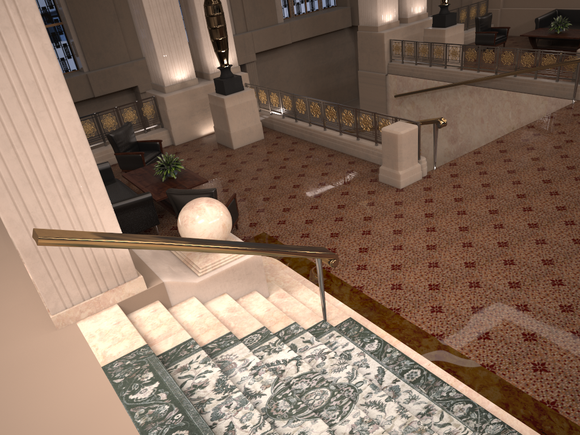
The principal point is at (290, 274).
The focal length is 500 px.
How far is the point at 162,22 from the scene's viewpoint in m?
9.45

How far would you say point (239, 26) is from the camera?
56.7ft

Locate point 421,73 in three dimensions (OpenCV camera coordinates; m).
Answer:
(3.13, -4.79, 11.86)

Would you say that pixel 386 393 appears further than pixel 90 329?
No

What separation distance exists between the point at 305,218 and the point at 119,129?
4177 millimetres

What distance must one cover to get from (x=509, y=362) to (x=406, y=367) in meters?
0.89

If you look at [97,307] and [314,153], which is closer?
[97,307]

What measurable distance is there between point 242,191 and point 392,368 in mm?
4608

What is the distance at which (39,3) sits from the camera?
1427 cm

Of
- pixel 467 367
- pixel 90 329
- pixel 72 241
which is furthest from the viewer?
pixel 467 367

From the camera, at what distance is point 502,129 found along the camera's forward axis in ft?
35.1

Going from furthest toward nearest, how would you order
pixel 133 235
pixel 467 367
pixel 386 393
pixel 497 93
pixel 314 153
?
pixel 497 93 > pixel 314 153 > pixel 467 367 > pixel 386 393 > pixel 133 235

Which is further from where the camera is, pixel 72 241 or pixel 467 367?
pixel 467 367

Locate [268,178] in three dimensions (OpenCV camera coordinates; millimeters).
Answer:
(-358, -1585, 8184)

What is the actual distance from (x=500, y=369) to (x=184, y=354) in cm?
257

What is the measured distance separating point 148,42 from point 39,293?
7.38 m

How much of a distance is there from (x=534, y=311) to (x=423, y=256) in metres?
1.39

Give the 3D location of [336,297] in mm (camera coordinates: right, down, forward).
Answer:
(488, 236, 5277)

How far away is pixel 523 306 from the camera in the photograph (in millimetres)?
4747

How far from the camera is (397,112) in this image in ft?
42.6

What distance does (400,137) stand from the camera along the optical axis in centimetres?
682

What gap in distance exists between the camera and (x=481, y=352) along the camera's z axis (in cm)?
433

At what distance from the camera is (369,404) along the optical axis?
3.46 m
